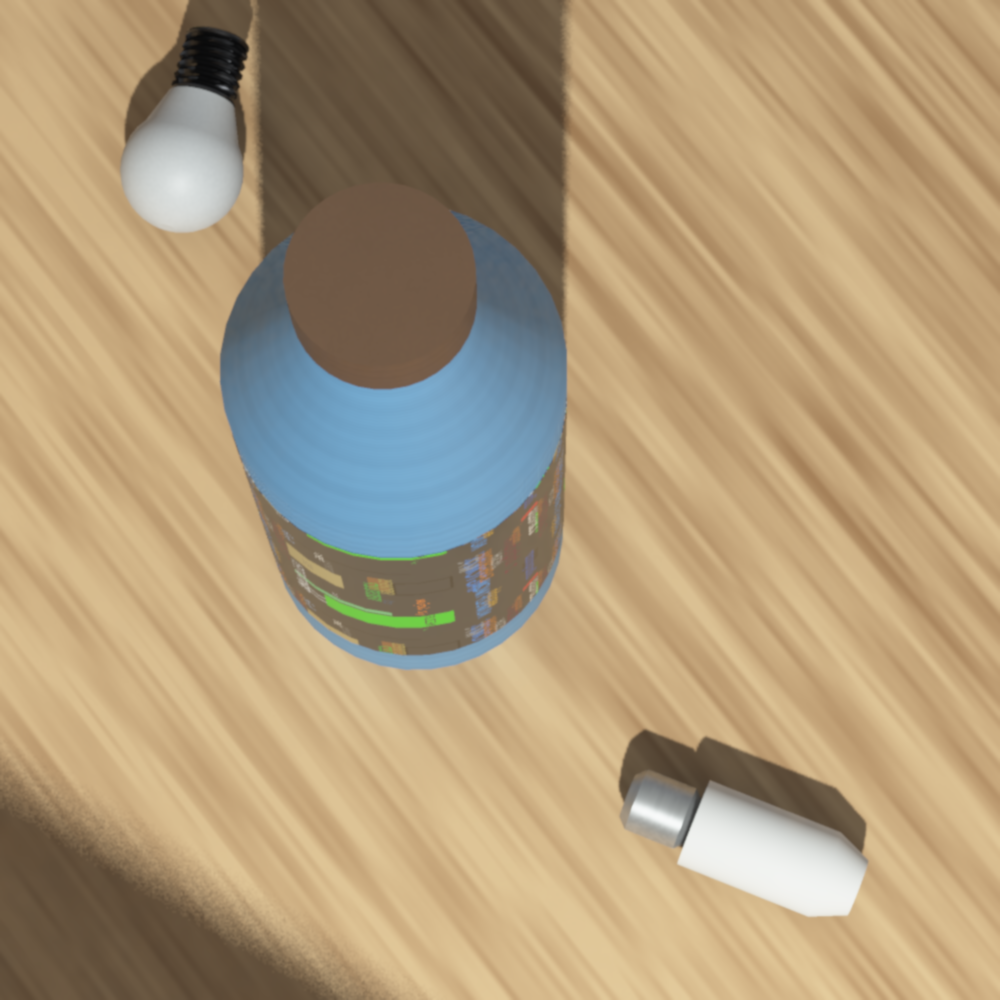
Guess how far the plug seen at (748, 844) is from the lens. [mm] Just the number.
641
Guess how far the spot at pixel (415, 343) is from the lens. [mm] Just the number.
512
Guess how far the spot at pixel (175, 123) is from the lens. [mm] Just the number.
672
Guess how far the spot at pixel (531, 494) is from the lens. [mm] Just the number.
575
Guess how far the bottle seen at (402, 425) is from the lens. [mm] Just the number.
536
